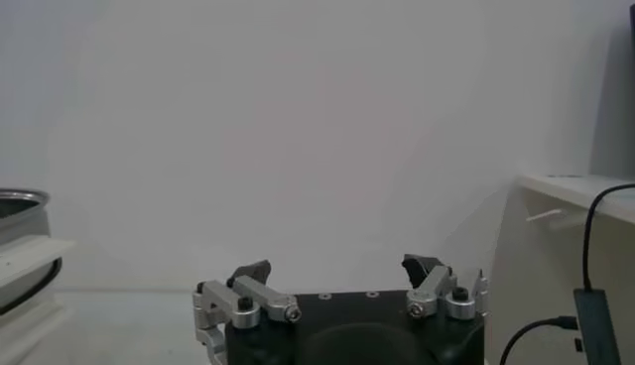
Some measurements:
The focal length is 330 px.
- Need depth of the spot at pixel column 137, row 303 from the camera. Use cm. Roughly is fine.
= 54
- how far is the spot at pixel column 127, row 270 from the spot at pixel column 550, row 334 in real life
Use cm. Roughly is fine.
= 69
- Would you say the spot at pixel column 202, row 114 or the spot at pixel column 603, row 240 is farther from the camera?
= spot at pixel column 202, row 114
